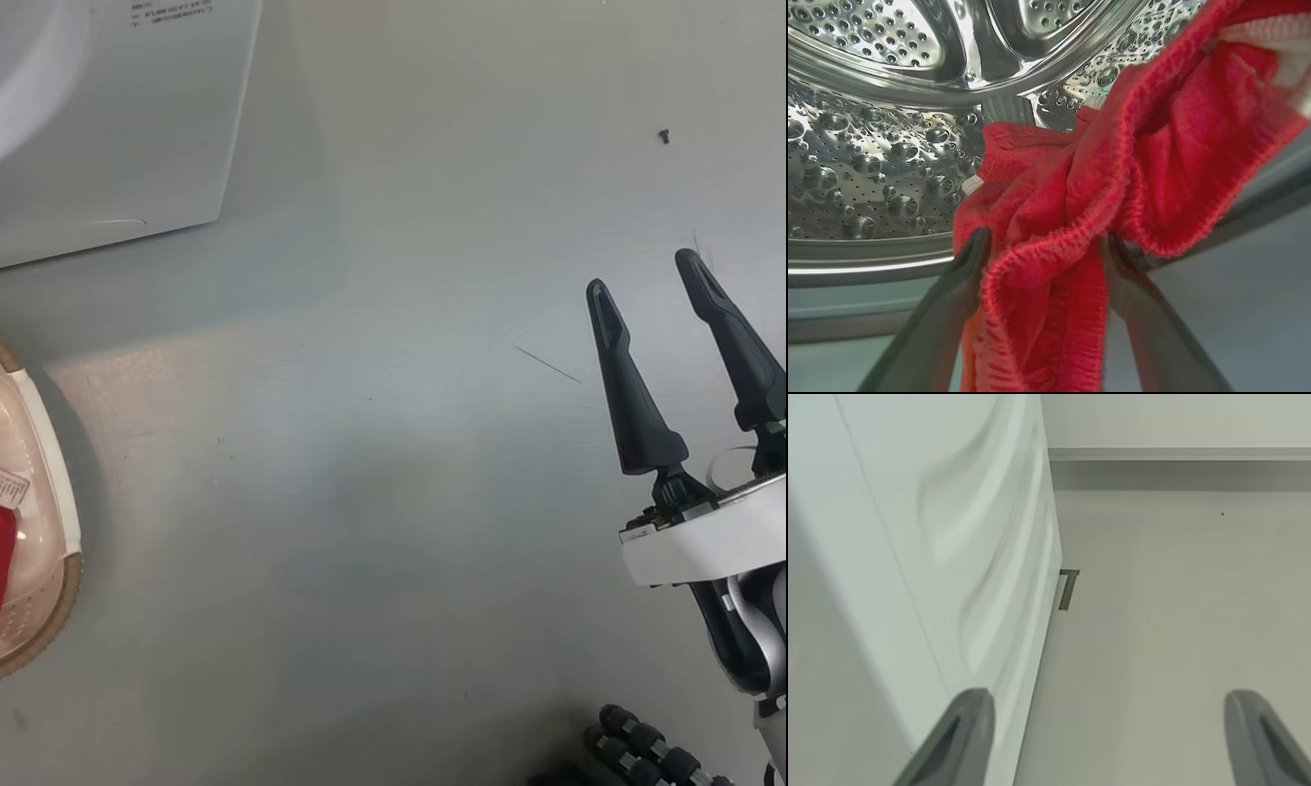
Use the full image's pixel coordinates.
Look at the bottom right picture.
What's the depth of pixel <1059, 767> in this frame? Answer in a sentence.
In this image, the depth of pixel <1059, 767> is roughly 57.3 cm.
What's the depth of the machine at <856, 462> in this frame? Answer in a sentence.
In this image, the depth of the machine at <856, 462> is roughly 29.5 cm.
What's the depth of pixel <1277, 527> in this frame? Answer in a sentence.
In this image, the depth of pixel <1277, 527> is roughly 87.1 cm.
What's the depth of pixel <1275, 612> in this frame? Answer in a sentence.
In this image, the depth of pixel <1275, 612> is roughly 72.7 cm.
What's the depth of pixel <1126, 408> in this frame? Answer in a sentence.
In this image, the depth of pixel <1126, 408> is roughly 86.4 cm.
